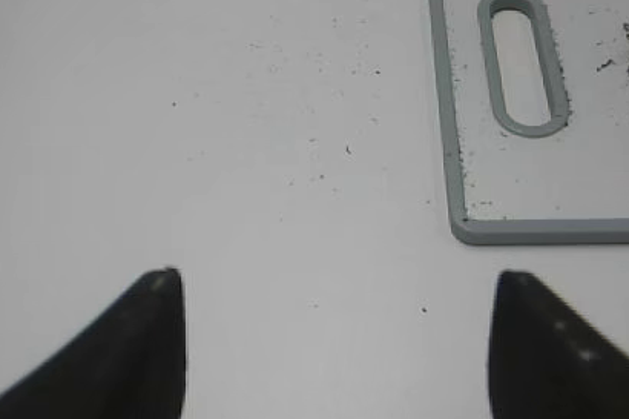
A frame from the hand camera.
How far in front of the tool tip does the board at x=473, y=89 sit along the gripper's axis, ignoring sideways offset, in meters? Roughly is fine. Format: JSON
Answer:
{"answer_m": 0.30}
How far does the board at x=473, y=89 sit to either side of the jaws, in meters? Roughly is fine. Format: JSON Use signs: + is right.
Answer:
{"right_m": 0.08}
